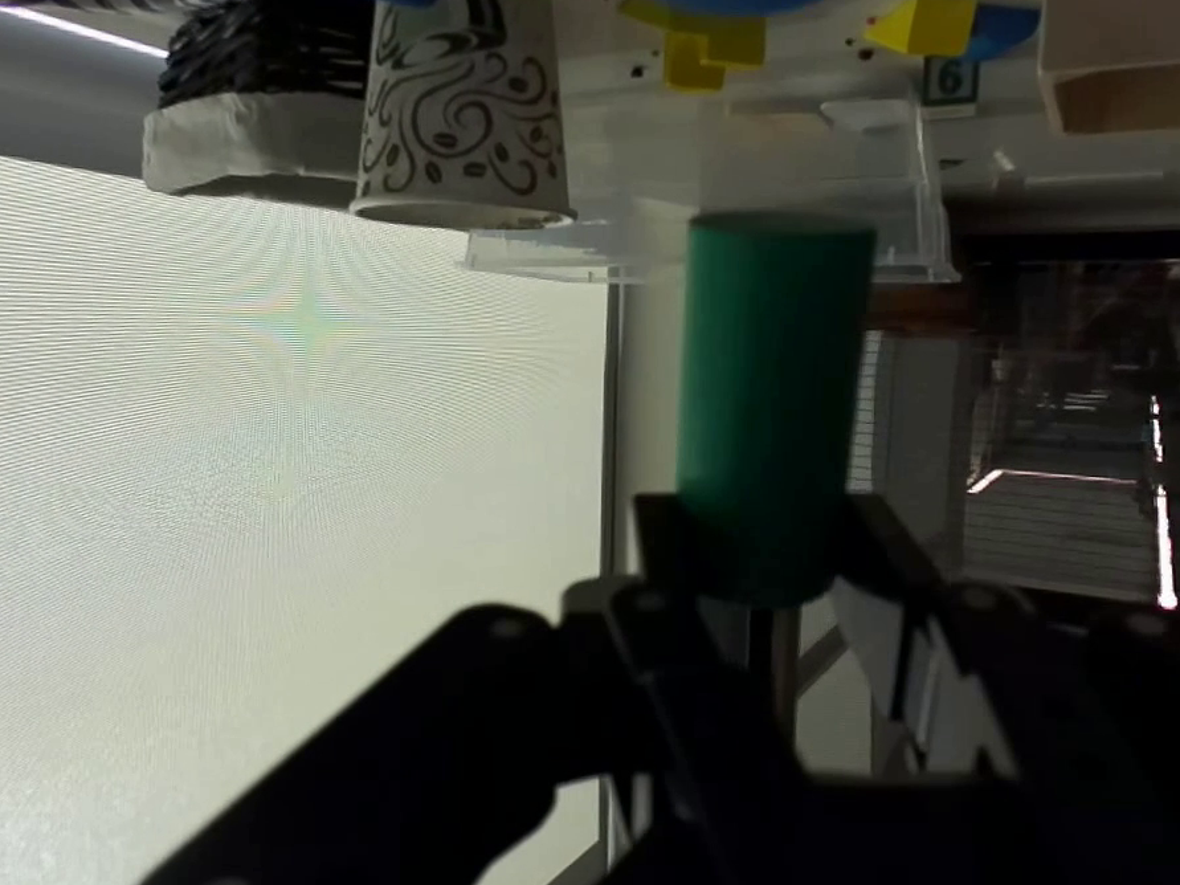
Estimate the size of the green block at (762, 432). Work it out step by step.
Actual size ≈ 5.9 cm
Edges: (745, 602), (784, 214)
Apparent size = √((784 − 745)² + (602 − 214)²) = 390 px
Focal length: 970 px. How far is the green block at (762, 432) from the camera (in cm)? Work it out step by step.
Distance = focal length × actual size / apparent size = 970 × 5.9 / 390 = 14.7 cm
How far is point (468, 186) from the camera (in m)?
0.342
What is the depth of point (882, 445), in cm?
142.4
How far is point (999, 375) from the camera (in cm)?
136.6
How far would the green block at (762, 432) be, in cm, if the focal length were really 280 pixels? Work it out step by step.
Distance = focal length × actual size / apparent size = 280 × 5.9 / 390 = 4.2 cm
